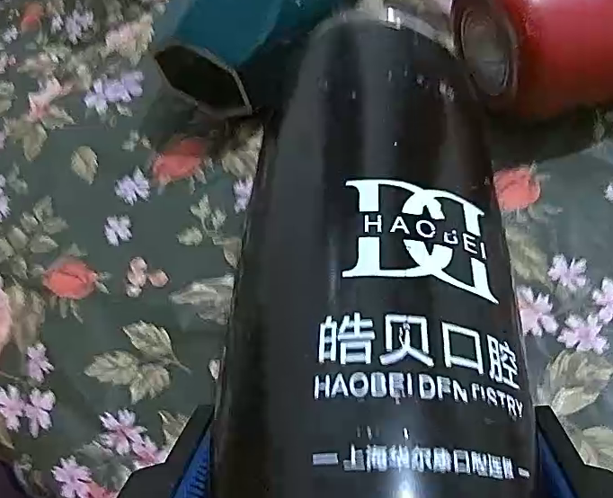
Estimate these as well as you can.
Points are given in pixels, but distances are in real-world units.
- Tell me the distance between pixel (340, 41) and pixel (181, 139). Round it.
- 4 inches
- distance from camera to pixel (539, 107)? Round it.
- 7 inches
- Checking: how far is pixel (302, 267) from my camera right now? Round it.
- 4 inches
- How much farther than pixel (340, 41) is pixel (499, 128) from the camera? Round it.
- 2 inches
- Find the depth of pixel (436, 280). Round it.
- 4 inches
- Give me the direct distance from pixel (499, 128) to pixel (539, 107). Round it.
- 1 inch
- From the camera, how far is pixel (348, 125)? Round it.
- 5 inches
